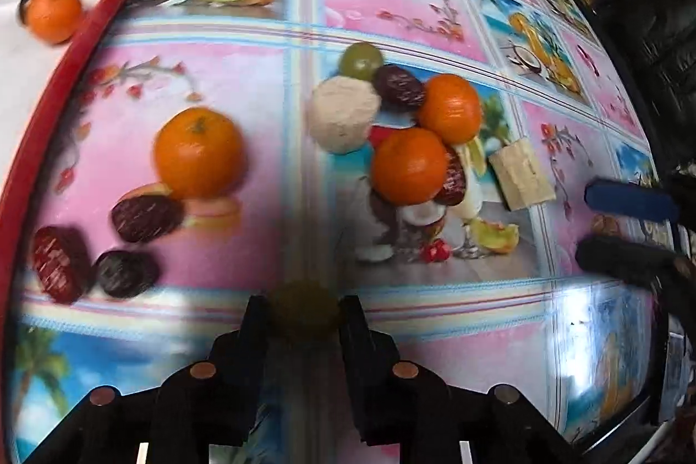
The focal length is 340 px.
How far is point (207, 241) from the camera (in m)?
0.132
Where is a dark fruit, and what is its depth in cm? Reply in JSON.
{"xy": [141, 218], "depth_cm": 11.5}
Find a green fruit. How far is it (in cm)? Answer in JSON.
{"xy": [363, 57], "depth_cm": 15.2}
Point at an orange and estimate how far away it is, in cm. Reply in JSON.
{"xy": [409, 164], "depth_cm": 12.8}
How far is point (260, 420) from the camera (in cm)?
11.4
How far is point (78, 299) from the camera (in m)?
0.114
